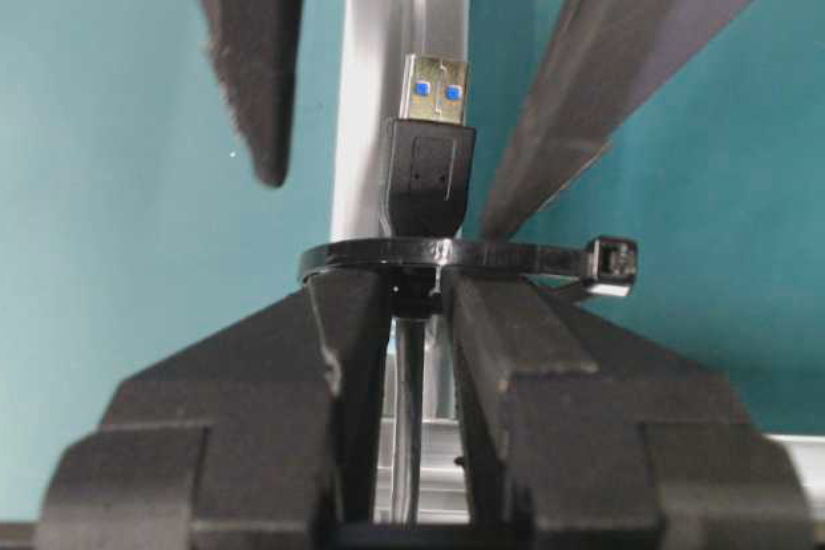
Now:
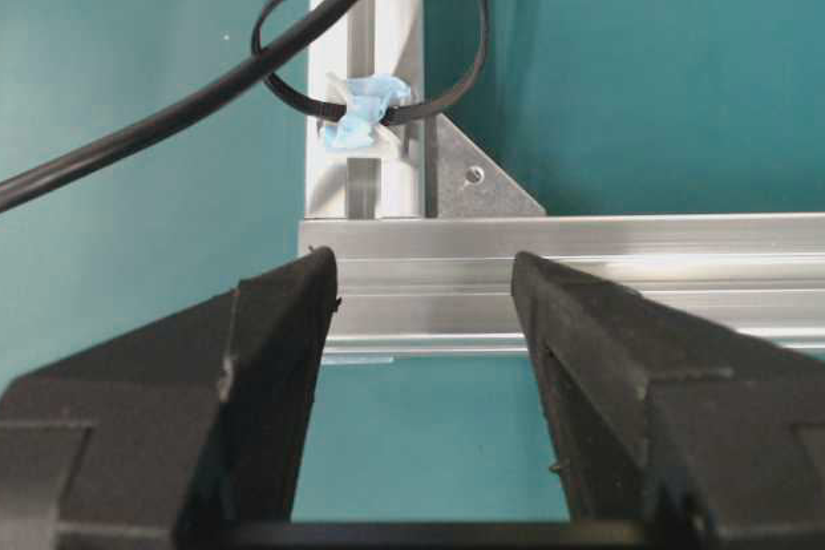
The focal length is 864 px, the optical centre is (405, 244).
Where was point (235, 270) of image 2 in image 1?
hidden
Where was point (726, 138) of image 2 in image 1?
[789, 307]
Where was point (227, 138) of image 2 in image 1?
[236, 270]
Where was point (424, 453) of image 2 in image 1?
out of view
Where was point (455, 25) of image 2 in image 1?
[497, 151]
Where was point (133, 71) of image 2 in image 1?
[130, 180]
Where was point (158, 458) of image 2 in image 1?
on the gripper
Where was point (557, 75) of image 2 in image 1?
[608, 218]
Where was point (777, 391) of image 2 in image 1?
on the gripper
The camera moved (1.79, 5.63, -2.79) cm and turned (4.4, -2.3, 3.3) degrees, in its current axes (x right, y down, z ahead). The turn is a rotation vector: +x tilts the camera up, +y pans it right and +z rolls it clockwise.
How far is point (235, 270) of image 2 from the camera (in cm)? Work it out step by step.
Same point in image 1: hidden, so can't triangulate
Estimated depth ≈ 23.7 cm
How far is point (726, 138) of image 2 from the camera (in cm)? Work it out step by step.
Same point in image 1: (789, 307)
Lens distortion: small
With the camera's turn undone = (789, 307) rotated by (-4.4, 2.3, -3.3) degrees = (840, 352)
Shift in y = 352 − 138 = 214 px
Pixels from centre = 352 − 244 = 108 px
Depth = (focal length × move down − pixels from centre × move ahead) ÷ shift = (864 × 5.63 − 108 × (-2.79)) ÷ 214 = (4864.32 − (-301.32)) ÷ 214 = 5165.64 ÷ 214 = 24.1 cm
